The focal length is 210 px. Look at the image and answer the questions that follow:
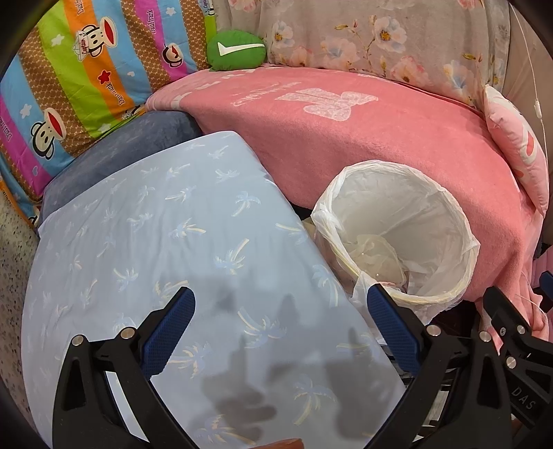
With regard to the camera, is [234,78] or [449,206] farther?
[234,78]

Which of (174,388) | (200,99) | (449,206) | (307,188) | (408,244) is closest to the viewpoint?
(174,388)

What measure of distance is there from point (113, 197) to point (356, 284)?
0.475 meters

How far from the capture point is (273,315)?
0.199 m

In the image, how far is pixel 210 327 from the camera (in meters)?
0.192

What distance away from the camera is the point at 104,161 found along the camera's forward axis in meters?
0.516

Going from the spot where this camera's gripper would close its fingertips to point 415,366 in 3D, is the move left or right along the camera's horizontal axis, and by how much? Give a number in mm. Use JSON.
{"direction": "right", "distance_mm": 49}

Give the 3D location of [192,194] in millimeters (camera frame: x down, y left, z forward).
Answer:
(-52, 147, 329)

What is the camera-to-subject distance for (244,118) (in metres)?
0.493

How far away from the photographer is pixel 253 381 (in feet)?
0.514

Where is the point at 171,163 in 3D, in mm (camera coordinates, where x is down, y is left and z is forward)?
(-134, 238, 403)

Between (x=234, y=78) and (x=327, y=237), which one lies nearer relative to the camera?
(x=327, y=237)

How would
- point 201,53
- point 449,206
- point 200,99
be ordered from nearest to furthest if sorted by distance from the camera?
point 449,206
point 200,99
point 201,53

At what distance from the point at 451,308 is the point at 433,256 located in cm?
21.4

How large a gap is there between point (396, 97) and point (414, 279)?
0.568 m

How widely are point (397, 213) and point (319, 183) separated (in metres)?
0.182

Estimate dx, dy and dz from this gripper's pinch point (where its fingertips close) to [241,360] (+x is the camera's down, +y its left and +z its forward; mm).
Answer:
(93, 38, 40)

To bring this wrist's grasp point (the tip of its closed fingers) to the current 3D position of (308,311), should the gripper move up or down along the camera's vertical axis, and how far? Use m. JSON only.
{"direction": "down", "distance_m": 0.051}

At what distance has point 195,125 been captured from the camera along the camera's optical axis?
728mm

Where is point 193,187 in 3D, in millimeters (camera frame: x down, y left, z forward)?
(-66, 152, 340)

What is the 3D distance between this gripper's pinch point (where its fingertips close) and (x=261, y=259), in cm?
11.4

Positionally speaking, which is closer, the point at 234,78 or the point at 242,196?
the point at 242,196

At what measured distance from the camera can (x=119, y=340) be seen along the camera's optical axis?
5.4 centimetres

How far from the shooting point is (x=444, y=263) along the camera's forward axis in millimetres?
268

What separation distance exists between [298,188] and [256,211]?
0.802 feet

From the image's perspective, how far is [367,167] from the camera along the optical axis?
0.323 m

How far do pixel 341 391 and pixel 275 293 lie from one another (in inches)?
4.83
